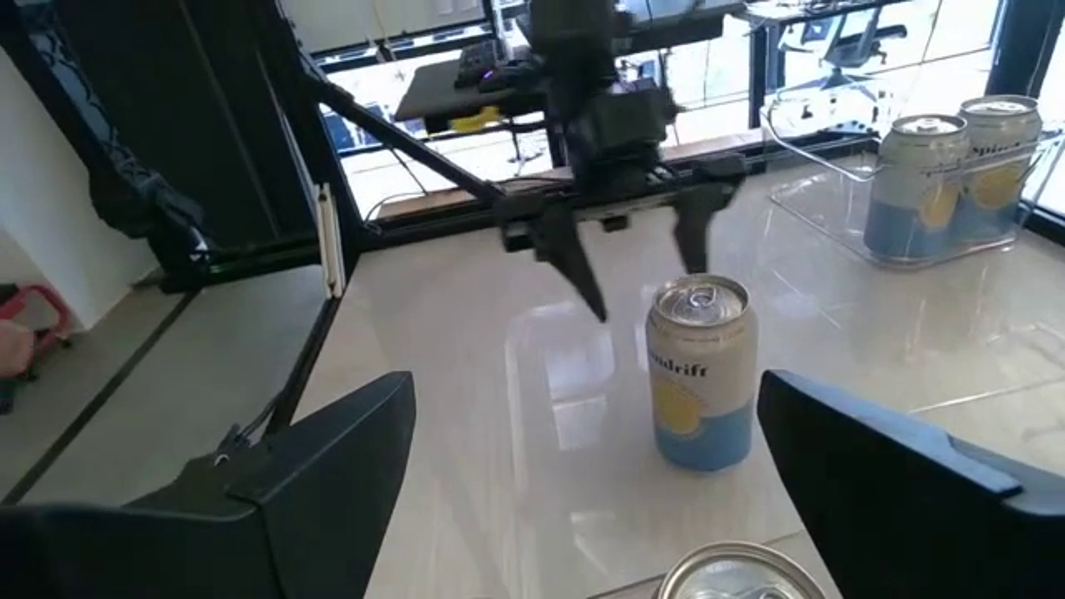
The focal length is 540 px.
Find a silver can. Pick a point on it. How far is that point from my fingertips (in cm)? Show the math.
Where the fingertips would meet: pixel (595, 391), depth ≈ 10.9 cm
Silver can: pixel (1004, 117), depth ≈ 45.3 cm
Forward = object depth - fingertip depth = 45.3 - 10.9 = 34.4 cm
Right of the fingertips ≈ 38.1 cm
Down from the fingertips ≈ -17.4 cm
Straight-line distance = sqrt(forward^2 + right^2 + down^2) = sqrt(34.4^2 + 38.1^2 + (-17.4)^2) = 54.2 cm
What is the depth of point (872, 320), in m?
0.460
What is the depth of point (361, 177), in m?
0.807
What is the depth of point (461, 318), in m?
0.573
